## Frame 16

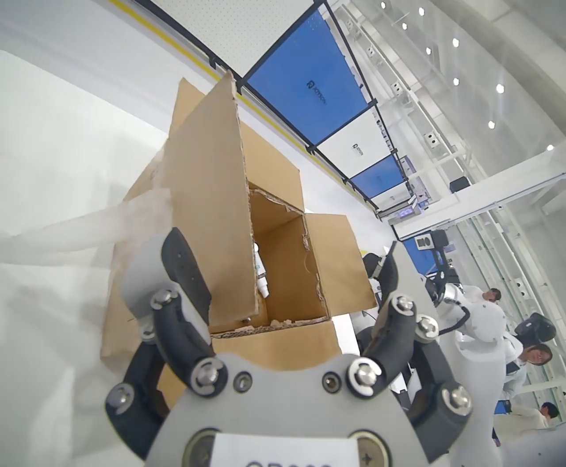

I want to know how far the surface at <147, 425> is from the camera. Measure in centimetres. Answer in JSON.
{"result_cm": 6}
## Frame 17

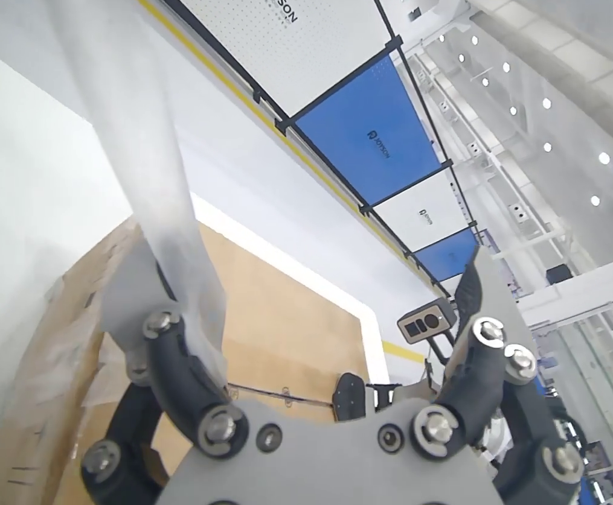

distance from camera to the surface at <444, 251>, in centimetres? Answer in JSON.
{"result_cm": 422}
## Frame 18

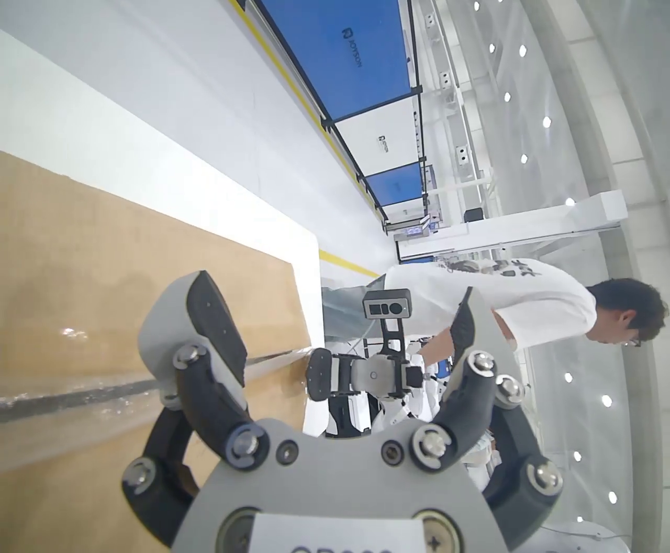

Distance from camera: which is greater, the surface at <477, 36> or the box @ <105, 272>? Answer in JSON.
{"result": "surface at <477, 36>"}
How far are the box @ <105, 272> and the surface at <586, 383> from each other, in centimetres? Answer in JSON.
{"result_cm": 698}
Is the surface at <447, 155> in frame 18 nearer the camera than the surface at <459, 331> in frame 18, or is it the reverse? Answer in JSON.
{"result": "surface at <459, 331> in frame 18"}
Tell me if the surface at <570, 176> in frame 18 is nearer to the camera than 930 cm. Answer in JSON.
{"result": true}
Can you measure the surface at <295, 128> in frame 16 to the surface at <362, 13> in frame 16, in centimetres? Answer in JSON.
{"result_cm": 488}
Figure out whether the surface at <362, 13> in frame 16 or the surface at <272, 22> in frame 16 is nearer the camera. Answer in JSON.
{"result": "surface at <272, 22> in frame 16"}
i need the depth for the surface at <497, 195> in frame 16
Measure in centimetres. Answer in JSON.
{"result_cm": 432}
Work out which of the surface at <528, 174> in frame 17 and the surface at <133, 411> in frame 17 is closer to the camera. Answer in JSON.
{"result": "surface at <133, 411> in frame 17"}
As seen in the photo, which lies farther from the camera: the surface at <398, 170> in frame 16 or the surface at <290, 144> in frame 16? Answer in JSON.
{"result": "surface at <398, 170> in frame 16"}
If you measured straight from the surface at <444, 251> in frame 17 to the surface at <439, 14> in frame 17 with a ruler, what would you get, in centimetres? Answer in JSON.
{"result_cm": 544}
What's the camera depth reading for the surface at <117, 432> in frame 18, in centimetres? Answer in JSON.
{"result_cm": 14}
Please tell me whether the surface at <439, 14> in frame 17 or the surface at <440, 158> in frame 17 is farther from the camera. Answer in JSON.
{"result": "surface at <439, 14> in frame 17"}
